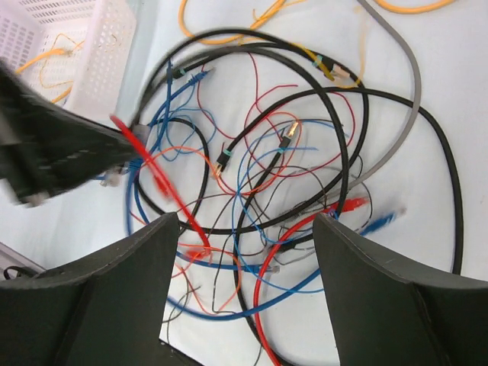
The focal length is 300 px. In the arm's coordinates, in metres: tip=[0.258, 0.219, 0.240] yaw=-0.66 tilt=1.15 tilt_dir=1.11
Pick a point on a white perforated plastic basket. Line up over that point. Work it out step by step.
White perforated plastic basket: pixel (102, 24)
Where the gripper would land: (326, 236)
Error right in the picture ≈ -0.276 m
Error up in the picture ≈ 0.301 m
Picture right, in the arm's axes = (cos(yaw), sin(yaw)) = (cos(-0.66), sin(-0.66)) = (0.790, -0.613)
Picture up, in the arm's axes = (-sin(yaw), cos(yaw)) = (0.613, 0.790)
Move = error right · picture right + error up · picture up = -0.276 · (0.790, -0.613) + 0.301 · (0.613, 0.790) = (-0.034, 0.407) m
Target = tip + move = (0.258, 0.219) + (-0.034, 0.407) = (0.224, 0.626) m
Length of the move = √((-0.034)² + 0.407²) = 0.408 m
Lined up to begin with (within 0.02 m)? 0.408 ≥ 0.02, so no
